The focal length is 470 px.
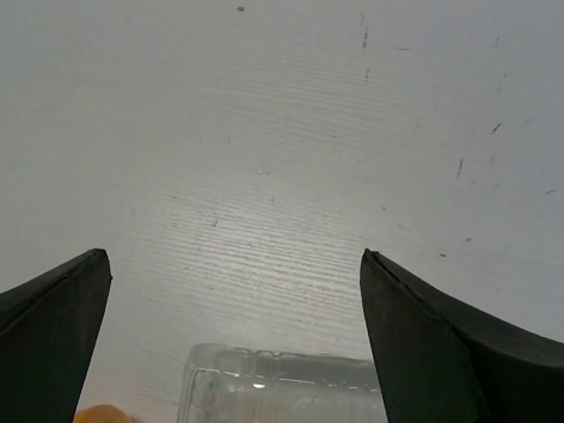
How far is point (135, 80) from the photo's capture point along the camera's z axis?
0.39 metres

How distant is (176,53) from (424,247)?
0.26 meters

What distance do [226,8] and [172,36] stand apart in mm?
54

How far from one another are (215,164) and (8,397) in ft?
0.95

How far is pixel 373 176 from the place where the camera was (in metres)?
0.36

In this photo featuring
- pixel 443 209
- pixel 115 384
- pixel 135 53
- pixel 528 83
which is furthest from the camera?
pixel 135 53

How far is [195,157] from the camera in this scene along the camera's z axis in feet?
1.21

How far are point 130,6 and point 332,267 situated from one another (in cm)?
29.6

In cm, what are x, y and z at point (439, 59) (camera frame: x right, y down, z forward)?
(12.6, -12.3, 38.4)

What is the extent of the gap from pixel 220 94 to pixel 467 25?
8.33 inches

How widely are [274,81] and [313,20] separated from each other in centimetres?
6.8

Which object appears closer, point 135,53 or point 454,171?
point 454,171

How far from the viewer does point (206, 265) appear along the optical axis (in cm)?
34.0

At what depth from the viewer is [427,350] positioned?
0.10m

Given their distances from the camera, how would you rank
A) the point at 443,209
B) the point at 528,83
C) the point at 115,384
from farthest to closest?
1. the point at 528,83
2. the point at 443,209
3. the point at 115,384

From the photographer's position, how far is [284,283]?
0.33 metres

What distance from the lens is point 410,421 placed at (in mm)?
104

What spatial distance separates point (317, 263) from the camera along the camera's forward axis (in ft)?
1.11

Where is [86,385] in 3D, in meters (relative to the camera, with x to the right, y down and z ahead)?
(-0.136, 0.121, 0.317)

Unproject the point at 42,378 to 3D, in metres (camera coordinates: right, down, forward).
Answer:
(-0.052, 0.037, 0.099)

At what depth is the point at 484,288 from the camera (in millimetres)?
327
